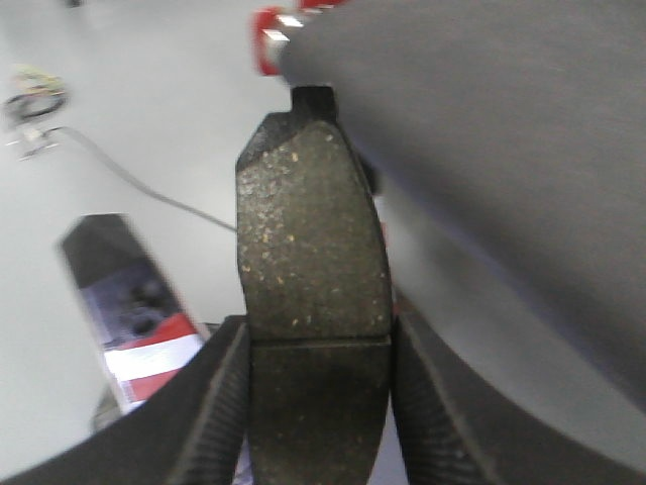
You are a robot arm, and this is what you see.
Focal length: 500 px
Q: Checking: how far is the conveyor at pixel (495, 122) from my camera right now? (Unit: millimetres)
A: Around 493 mm.
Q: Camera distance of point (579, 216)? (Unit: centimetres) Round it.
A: It's 42 cm away.
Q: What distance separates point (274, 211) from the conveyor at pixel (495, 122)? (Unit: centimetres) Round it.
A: That's roughly 44 cm.
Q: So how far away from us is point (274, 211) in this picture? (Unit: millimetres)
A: About 104 mm.
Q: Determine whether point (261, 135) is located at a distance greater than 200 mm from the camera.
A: No
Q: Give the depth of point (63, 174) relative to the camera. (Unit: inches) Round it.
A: About 61 in from the camera.
